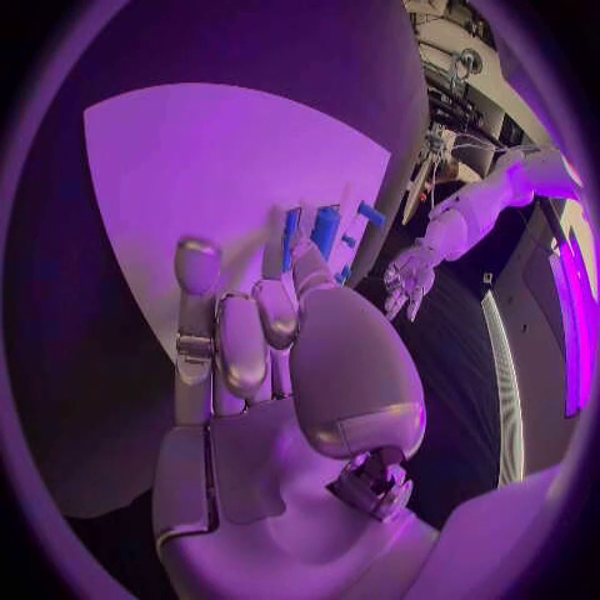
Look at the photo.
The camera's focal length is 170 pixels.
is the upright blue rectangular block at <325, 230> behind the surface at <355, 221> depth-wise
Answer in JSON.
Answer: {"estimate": false}
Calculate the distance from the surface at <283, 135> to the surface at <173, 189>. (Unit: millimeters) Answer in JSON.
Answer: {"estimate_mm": 81}
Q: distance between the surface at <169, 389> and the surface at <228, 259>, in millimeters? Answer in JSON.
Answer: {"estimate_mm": 118}
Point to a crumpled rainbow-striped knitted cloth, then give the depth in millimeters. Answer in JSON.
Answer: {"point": null, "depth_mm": null}
